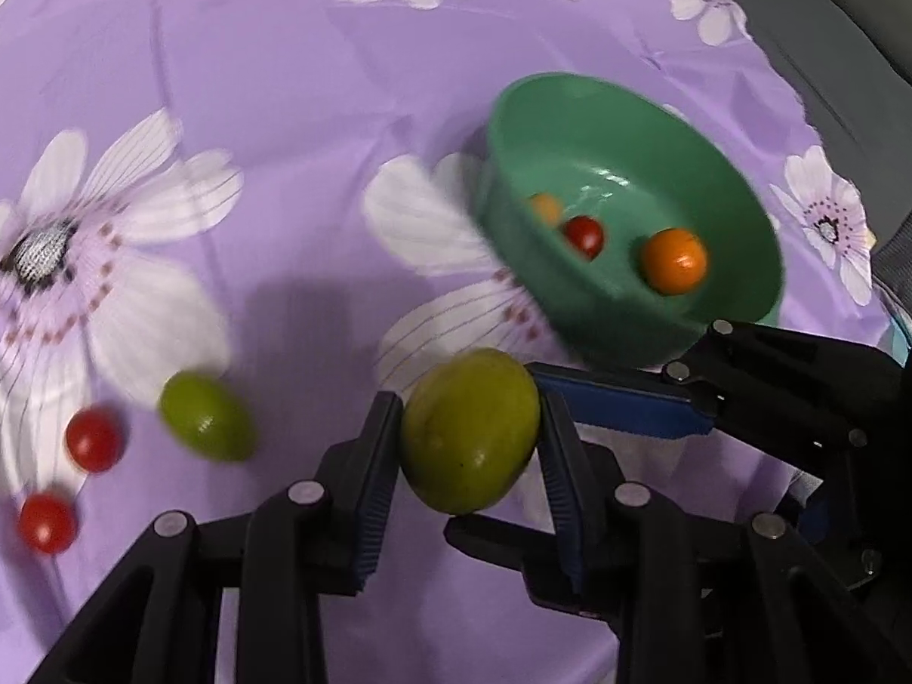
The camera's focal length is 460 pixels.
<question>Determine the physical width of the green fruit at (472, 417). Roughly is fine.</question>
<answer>3 cm</answer>
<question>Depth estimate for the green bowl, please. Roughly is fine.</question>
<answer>34 cm</answer>
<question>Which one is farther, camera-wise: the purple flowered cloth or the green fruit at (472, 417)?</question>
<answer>The purple flowered cloth</answer>
